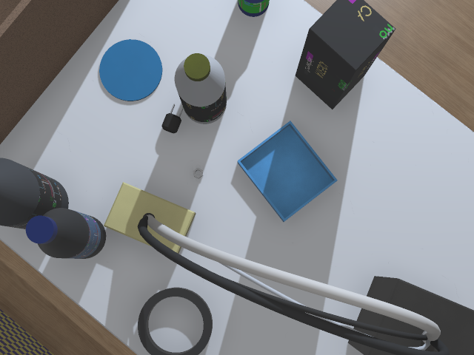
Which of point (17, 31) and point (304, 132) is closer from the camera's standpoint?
point (17, 31)

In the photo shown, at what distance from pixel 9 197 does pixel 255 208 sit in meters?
0.349

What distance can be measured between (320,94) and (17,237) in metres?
0.461

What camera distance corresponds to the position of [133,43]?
1.053m

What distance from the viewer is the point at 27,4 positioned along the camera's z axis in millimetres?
837

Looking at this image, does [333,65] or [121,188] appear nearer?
[333,65]

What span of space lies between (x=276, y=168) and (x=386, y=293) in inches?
9.52

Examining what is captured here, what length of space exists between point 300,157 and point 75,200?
31.7cm

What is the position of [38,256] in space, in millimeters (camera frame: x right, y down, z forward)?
(-272, 108, 1024)

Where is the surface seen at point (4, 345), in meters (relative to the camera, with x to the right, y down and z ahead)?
(-0.445, 0.322, 1.428)

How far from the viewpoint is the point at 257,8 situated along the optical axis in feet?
3.370

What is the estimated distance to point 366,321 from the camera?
94.0 centimetres

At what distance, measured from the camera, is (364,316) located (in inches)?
38.29

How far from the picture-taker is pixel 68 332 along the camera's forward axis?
63.78 inches

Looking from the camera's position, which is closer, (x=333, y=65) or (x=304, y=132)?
(x=333, y=65)

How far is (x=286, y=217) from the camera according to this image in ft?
3.365

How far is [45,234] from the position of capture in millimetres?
796
